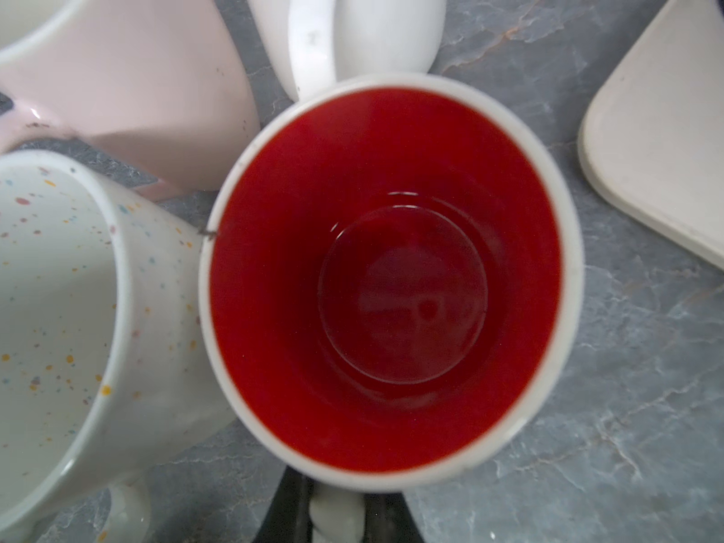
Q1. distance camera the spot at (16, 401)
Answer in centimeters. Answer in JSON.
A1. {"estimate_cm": 9.6}

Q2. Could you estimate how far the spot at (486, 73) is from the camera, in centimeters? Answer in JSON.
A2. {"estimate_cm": 16.7}

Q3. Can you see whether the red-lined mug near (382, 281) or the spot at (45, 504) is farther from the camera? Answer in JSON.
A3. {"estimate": "red-lined mug near (382, 281)"}

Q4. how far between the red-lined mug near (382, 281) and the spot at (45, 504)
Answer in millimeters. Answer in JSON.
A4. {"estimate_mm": 117}

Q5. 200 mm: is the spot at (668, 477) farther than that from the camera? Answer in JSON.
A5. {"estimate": false}

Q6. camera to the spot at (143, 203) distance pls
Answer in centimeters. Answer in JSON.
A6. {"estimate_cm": 8.2}

